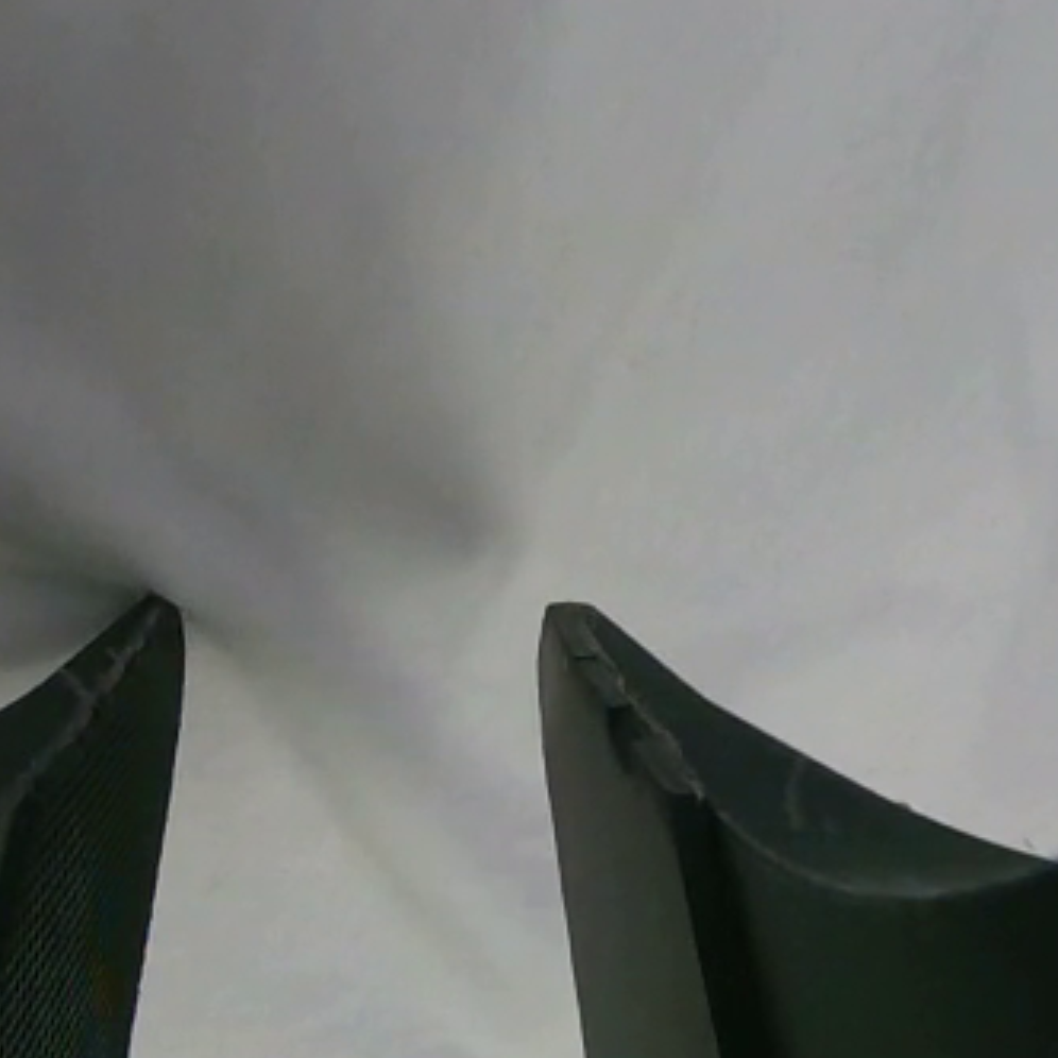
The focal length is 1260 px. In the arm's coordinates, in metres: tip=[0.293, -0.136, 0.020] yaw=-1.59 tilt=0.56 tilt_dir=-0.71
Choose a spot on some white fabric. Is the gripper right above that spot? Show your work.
White fabric: pixel (763, 180)
Where the gripper would land: (338, 588)
Offset right in the image ≈ 0.055 m
Offset up in the image ≈ 0.047 m
Image right, in the arm's axes = (cos(yaw), sin(yaw)) = (cos(-1.59), sin(-1.59)) = (-0.019, -1.000)
Image up, in the arm's axes = (-sin(yaw), cos(yaw)) = (1.000, -0.019)
Move = offset right × image right + offset up × image up = 0.055 × (-0.019, -1.000) + 0.047 × (1.000, -0.019) = (0.046, -0.056) m
Goal = tip + move = (0.293, -0.136) + (0.046, -0.056) = (0.339, -0.192) m
Length of the move = √(0.046² + (-0.056)²) = 0.072 m
Lined up (within 0.02 m)? 0.072 ≥ 0.02, so no
